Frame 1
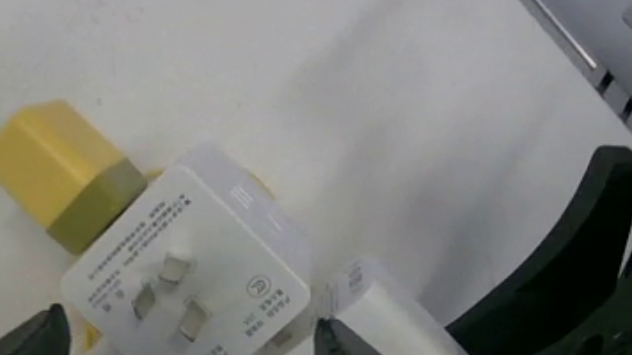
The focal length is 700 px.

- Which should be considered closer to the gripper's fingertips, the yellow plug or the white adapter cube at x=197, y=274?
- The white adapter cube.
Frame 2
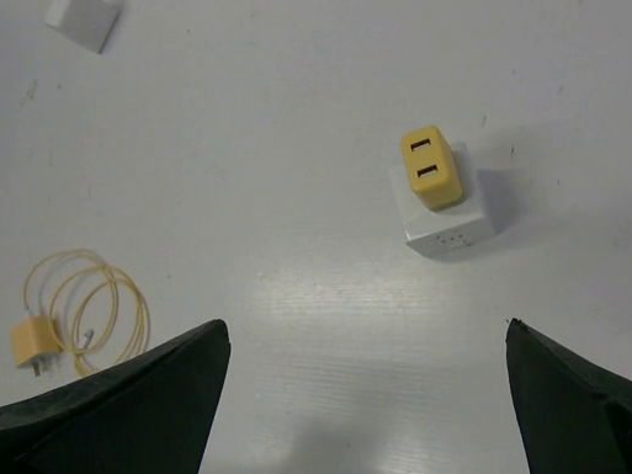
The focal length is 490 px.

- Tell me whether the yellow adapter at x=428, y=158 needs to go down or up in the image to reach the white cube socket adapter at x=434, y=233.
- Down.
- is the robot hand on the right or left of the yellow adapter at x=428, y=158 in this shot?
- Left.
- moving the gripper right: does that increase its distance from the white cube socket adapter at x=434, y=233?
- No.
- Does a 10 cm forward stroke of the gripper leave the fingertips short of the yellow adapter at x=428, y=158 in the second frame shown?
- Yes.
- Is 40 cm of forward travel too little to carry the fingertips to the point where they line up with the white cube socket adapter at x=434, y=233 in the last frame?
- No.
